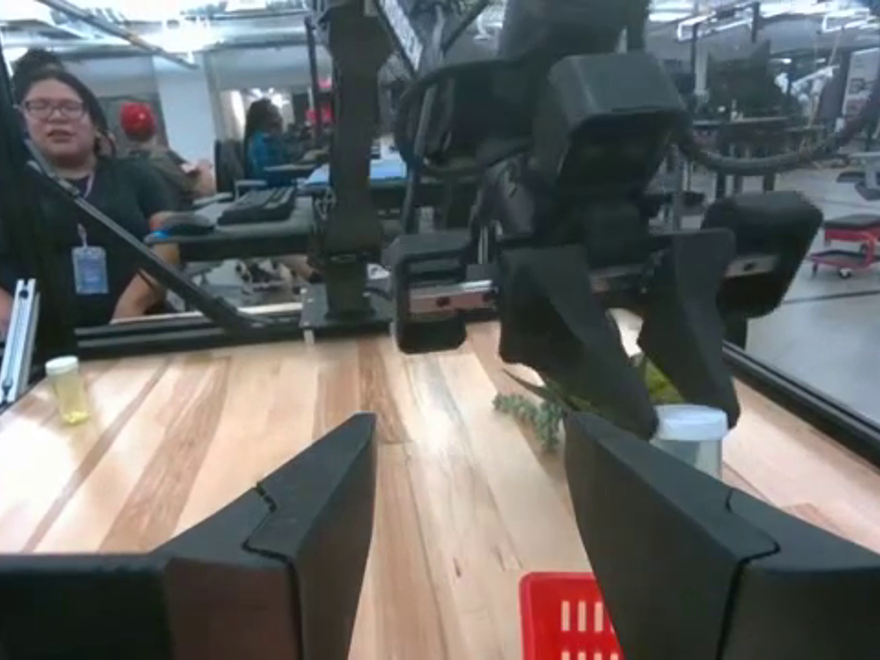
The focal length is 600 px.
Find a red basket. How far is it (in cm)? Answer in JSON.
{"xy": [567, 626], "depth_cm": 26.1}
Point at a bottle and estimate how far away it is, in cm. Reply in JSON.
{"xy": [693, 424], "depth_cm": 20.1}
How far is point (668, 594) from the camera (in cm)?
7.2
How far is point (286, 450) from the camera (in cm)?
50.5
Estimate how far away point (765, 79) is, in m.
3.969
